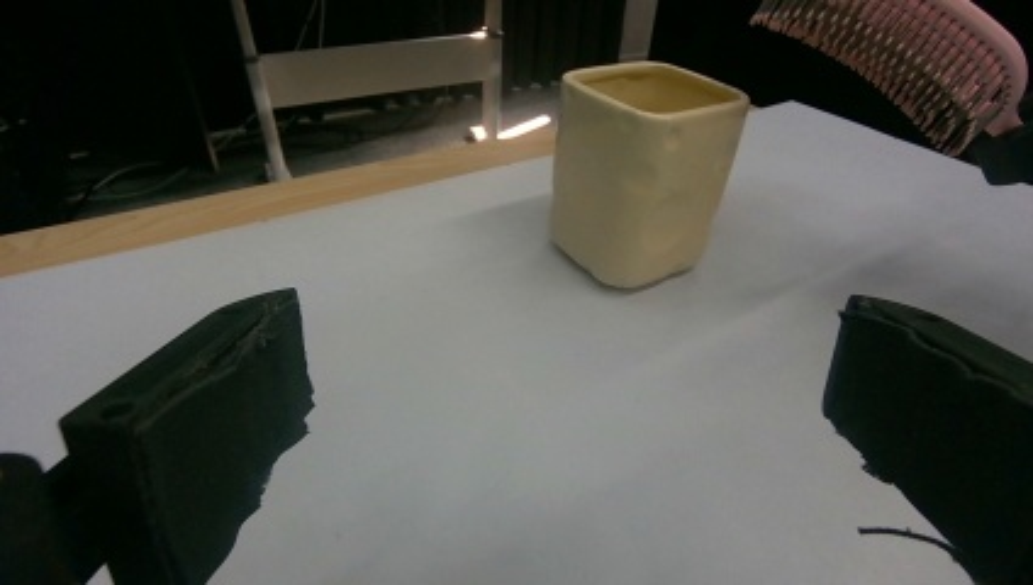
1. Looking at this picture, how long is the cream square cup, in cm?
around 13.9 cm
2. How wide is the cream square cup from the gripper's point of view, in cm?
around 9.8 cm
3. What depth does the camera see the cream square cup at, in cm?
around 25.3 cm
